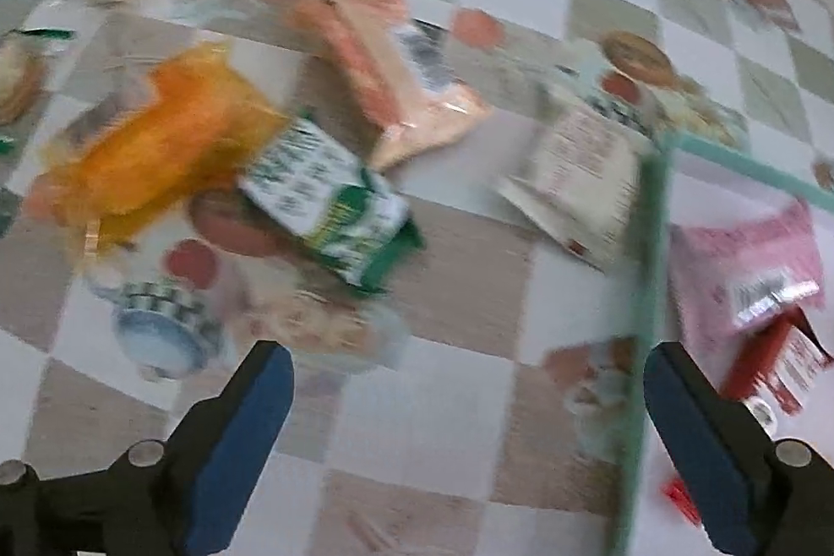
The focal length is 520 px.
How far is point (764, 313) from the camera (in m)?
0.213
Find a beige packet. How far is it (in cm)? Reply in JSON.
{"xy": [577, 177], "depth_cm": 23.6}
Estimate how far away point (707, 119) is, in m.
0.297
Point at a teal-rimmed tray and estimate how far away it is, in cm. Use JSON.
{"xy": [655, 277], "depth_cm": 21.8}
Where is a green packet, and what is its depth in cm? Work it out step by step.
Pixel: (333, 213)
Endpoints: (266, 146), (394, 257)
Apparent span = sqrt((394 - 266)**2 + (257 - 146)**2) = 169 px
Real span ~ 7.0 cm
Distance from the camera = focal length * real span / apparent span = 520 * 7.0 / 169 = 21.5 cm
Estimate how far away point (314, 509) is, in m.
0.173
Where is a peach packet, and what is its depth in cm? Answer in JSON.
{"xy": [391, 69], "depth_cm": 22.0}
